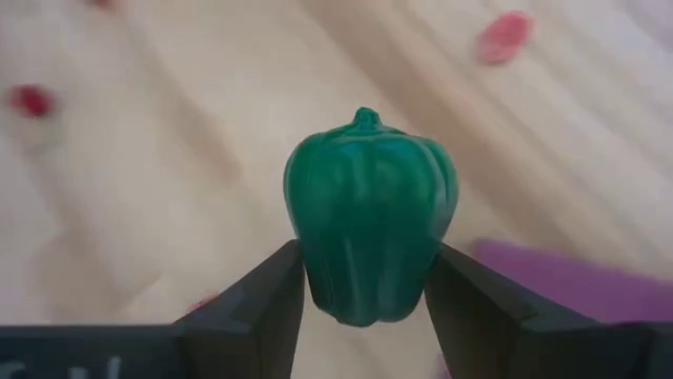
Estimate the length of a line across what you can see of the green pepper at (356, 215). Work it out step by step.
Actual span ≈ 4.3 cm
Edge pixels: (284, 187), (437, 248)
Span in pixels = √((437 − 284)² + (248 − 187)²) = 165 px
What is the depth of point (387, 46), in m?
0.23
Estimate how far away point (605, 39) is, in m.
0.21
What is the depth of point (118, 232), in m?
0.26
